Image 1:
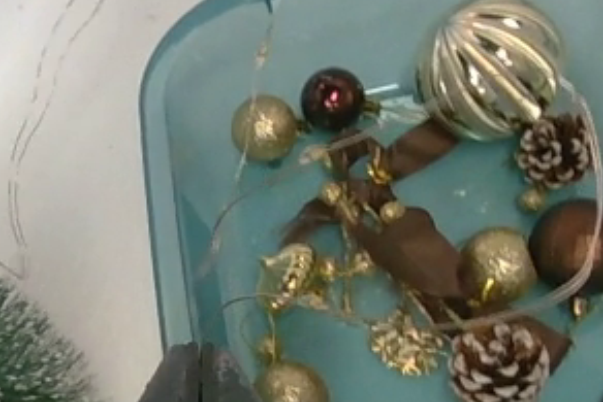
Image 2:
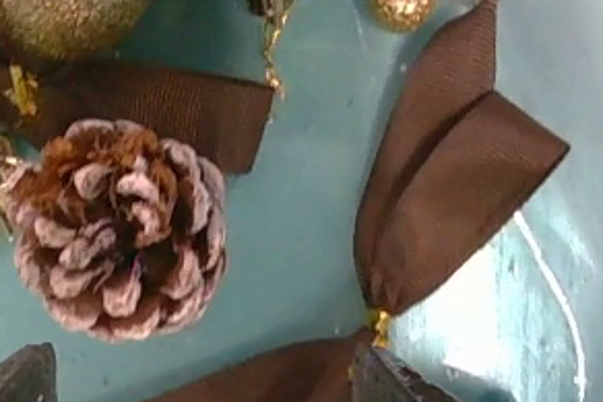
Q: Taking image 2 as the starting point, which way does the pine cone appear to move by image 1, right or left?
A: right
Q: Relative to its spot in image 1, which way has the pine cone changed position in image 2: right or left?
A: left
